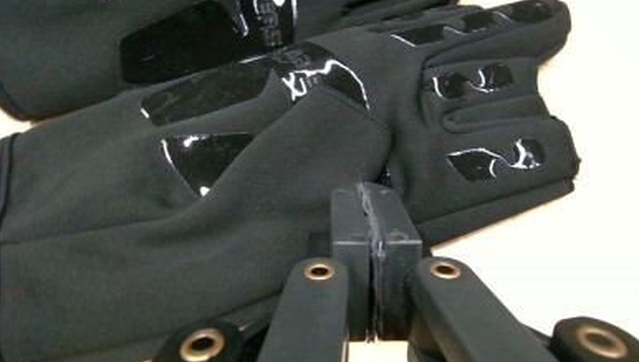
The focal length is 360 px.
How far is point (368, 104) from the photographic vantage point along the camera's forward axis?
6.43 inches

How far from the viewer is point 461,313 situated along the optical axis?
0.057 metres

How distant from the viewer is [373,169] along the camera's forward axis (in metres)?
0.156

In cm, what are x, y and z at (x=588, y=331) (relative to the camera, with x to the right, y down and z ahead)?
(4.2, 2.3, 5.4)

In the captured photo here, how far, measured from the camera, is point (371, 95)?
16.5 cm

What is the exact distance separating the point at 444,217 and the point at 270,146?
0.077m

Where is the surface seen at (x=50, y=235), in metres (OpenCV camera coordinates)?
(-0.097, 0.020, 0.131)

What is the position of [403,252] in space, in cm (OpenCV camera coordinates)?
(1.7, 1.5, 7.4)

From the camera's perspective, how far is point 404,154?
0.525 ft

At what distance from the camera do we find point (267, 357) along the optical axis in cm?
4.8

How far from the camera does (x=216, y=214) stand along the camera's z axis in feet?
0.440

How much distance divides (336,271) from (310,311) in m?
0.012

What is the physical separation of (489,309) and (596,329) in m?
0.016

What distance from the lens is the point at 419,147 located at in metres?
0.161

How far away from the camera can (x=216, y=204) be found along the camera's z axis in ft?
0.441

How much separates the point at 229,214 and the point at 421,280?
0.287 ft
